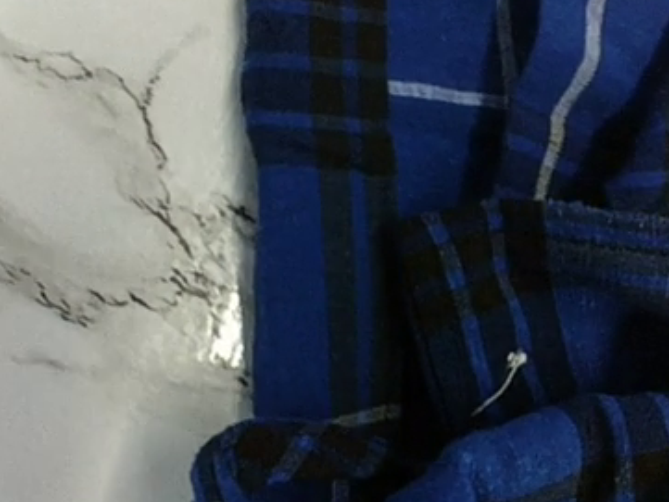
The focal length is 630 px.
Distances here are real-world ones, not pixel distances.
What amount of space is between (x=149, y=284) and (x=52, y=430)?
0.106ft

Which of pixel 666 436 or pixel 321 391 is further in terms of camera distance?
pixel 321 391

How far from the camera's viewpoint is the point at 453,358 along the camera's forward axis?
0.106 metres

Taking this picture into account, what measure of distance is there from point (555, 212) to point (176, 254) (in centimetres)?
6.8

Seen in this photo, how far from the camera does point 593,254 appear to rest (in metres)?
0.103

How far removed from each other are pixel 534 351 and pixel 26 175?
0.096m

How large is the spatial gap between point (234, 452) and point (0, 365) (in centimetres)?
4.7

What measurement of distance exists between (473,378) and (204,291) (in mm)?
51

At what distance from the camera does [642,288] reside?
10.1 centimetres

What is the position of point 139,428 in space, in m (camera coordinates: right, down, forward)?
(-0.036, 0.032, 0.108)

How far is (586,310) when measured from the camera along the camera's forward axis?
0.347 feet

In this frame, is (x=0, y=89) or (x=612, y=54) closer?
(x=0, y=89)

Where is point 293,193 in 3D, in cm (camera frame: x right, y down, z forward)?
(-0.8, -1.1, 11.5)

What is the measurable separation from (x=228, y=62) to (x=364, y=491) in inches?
3.18

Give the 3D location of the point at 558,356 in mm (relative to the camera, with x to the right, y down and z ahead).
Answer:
(40, 19, 105)

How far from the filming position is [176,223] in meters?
0.112

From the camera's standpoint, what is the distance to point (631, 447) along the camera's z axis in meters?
0.092

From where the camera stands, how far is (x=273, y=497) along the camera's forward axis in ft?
0.294

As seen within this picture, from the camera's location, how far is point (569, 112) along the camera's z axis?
124 mm

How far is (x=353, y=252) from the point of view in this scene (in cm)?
11.5
